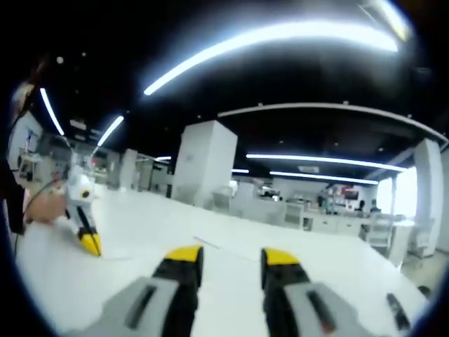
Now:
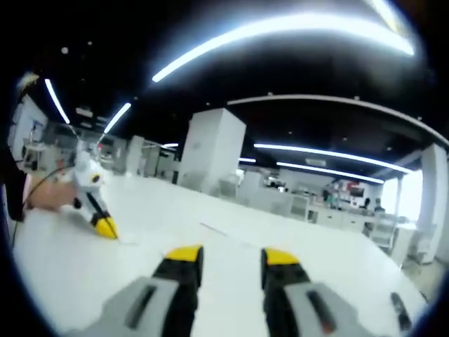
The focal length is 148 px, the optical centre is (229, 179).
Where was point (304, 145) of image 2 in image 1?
[296, 153]
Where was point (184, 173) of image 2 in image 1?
[177, 186]
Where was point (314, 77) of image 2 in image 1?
[303, 85]
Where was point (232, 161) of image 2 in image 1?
[225, 173]
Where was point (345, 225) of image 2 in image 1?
[341, 229]
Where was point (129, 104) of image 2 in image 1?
[122, 118]
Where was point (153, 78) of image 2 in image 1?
[146, 91]
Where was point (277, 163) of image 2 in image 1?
[270, 172]
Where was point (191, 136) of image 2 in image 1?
[184, 149]
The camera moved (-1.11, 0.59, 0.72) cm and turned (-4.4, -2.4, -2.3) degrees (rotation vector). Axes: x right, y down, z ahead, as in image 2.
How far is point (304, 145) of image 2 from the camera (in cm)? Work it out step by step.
Same point in image 1: (296, 153)
Lens distortion: too large to triangulate
Depth ≈ 422.4 cm
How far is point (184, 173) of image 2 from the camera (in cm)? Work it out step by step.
Same point in image 1: (177, 186)
Lens distortion: small
With the camera's turn undone = (177, 186) rotated by (4.4, 2.4, 2.3) degrees = (184, 173)
Parallax in x = 184 − 184 = 0 px, too small to triangulate
Depth ≈ 307.4 cm
